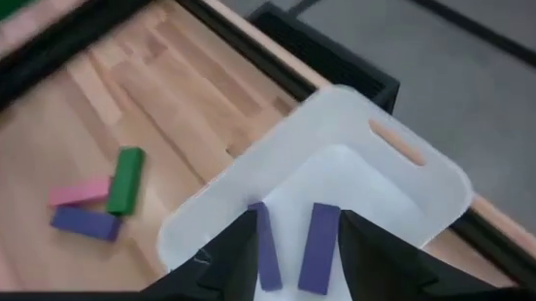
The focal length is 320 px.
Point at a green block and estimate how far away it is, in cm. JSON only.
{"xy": [126, 180], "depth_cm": 33.7}
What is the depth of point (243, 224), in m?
0.091
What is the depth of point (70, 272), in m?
0.321
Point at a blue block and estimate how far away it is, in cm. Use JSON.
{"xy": [96, 224], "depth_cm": 32.1}
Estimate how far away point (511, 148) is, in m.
1.128
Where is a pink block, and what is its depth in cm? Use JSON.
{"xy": [89, 190], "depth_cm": 33.9}
